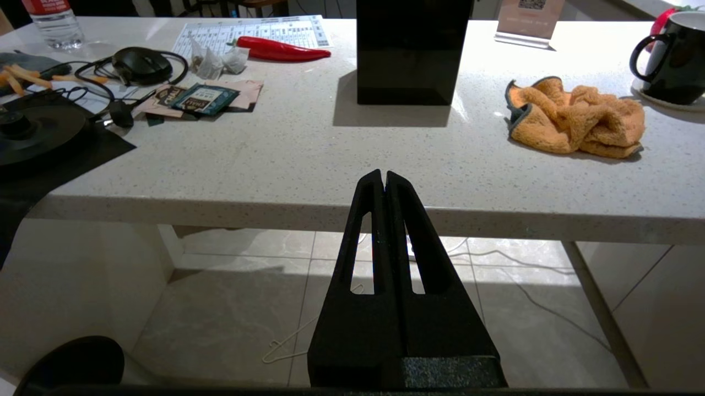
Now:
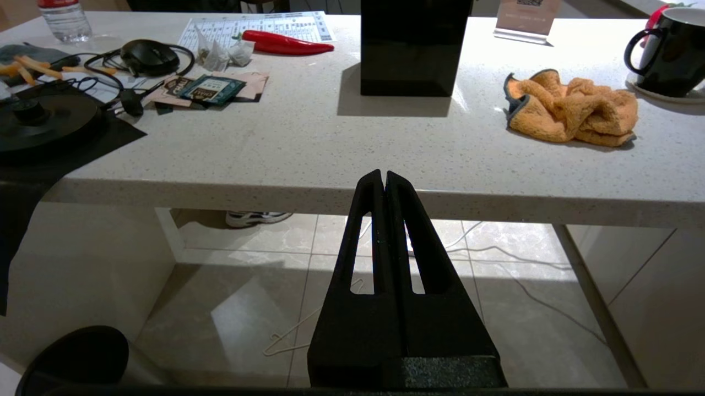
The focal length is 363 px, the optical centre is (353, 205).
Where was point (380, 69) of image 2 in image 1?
[377, 76]
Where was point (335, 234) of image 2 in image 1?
[335, 238]
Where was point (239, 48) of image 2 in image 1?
[234, 55]
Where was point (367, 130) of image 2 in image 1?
[363, 142]
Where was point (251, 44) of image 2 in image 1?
[245, 51]
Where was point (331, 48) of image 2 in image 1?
[328, 54]
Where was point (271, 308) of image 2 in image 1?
[270, 314]
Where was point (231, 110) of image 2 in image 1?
[223, 121]
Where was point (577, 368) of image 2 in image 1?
[581, 375]
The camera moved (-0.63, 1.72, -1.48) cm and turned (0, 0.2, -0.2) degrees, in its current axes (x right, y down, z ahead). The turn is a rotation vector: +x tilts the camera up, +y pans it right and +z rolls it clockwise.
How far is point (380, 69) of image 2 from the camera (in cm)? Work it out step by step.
Same point in image 1: (377, 76)
Lens distortion: small
Corrected for the turn = (377, 76) rotated by (0, -0.2, 0.2) degrees = (376, 76)
Disparity in y = 76 - 69 = 7 px, too small to triangulate
Depth by eye ≈ 49.1 cm
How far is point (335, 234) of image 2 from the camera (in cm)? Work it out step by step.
Same point in image 1: (335, 238)
Lens distortion: small
Corrected for the turn = (335, 238) rotated by (0, -0.2, 0.2) degrees = (334, 238)
Disparity in y = 238 - 234 = 4 px, too small to triangulate
Depth by eye ≈ 148.3 cm
